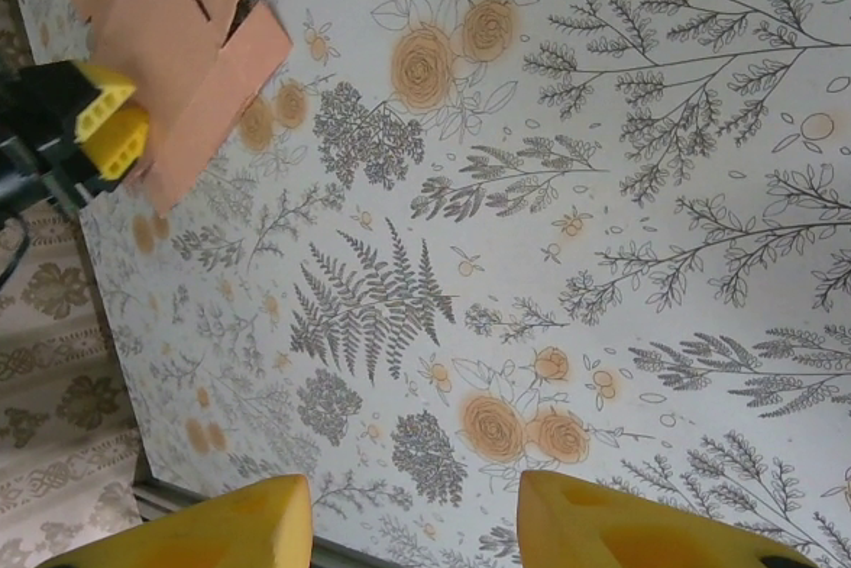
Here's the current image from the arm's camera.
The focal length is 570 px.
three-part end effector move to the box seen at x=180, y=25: left 15.4 centimetres, up 7.0 centimetres and forward 35.3 centimetres
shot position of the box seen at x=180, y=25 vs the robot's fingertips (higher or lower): higher
